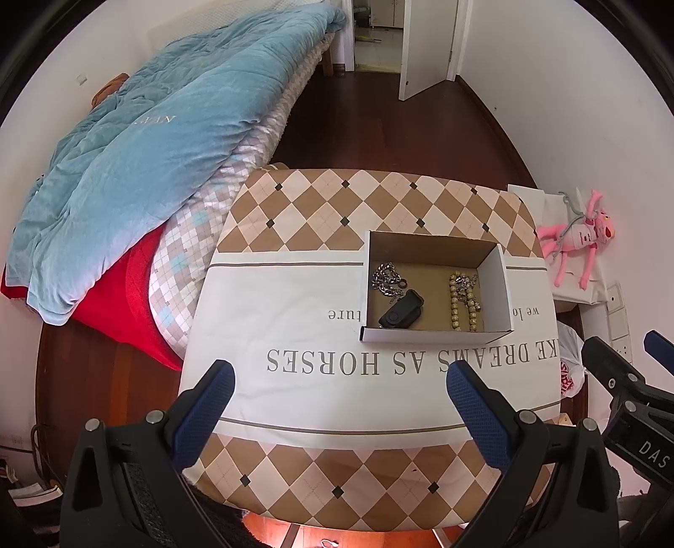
depth gap the table near <295, 295> vs the box near <434, 336> (cm):
8.1
closer to camera (the spot at <469, 170> vs the spot at <354, 473>):
spot at <354, 473>
the spot at <208, 133> camera depth (cm):
35.8
the box near <434, 336>–the table near <295, 295> distance (cm):
18.9
line length the spot at <140, 165> to the spot at <469, 170> (cm):
128.0
